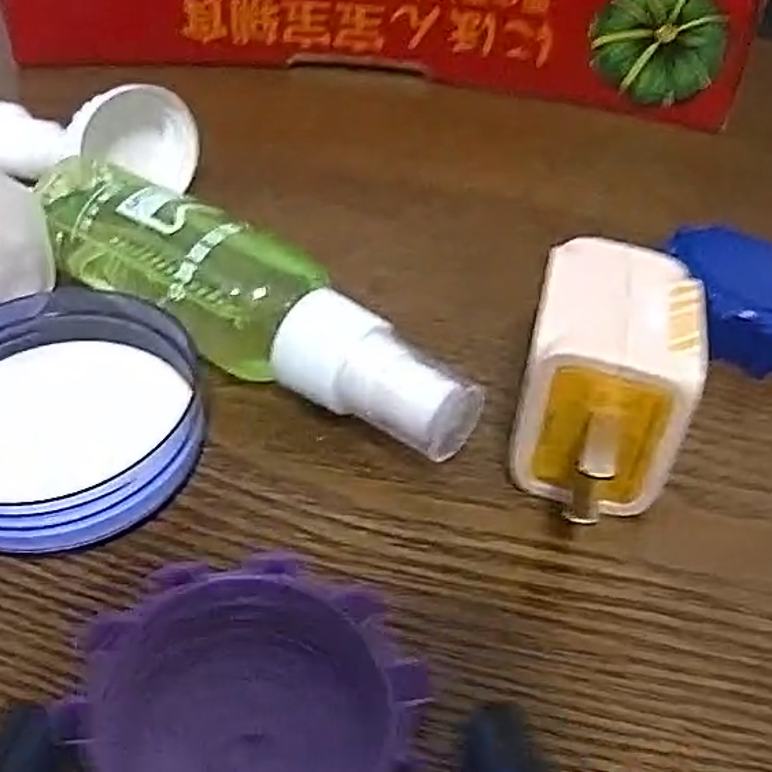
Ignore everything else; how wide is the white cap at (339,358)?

0.017 m

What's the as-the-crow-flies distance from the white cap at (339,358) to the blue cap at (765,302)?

0.120 m

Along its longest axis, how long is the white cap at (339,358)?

0.043 m

